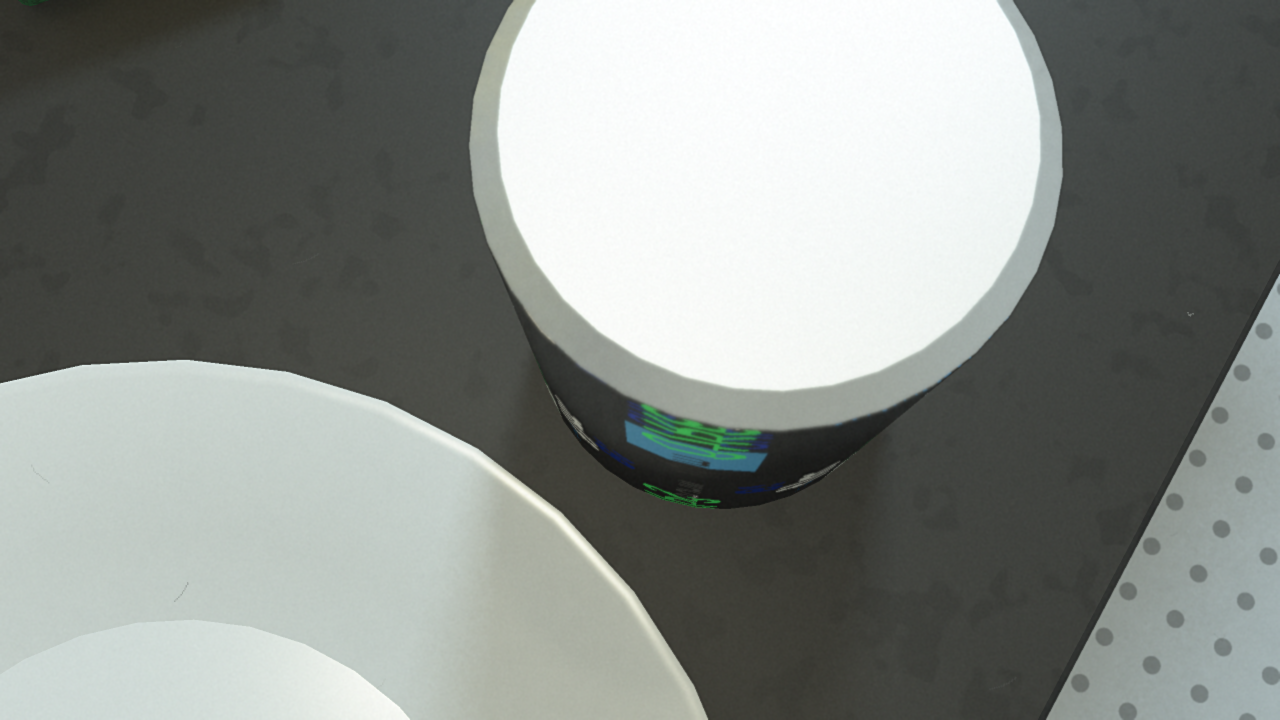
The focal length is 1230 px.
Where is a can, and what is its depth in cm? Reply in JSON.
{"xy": [759, 219], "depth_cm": 14.8}
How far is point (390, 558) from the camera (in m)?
0.236
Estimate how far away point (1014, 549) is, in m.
0.248
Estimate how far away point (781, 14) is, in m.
0.153
